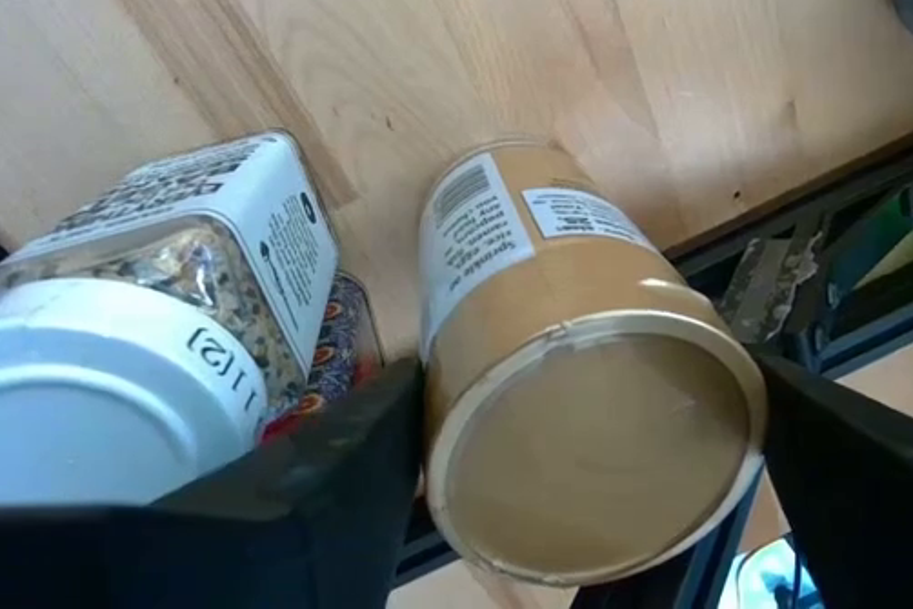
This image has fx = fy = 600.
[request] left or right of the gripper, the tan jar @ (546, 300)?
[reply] left
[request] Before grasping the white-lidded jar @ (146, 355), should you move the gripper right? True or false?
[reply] false
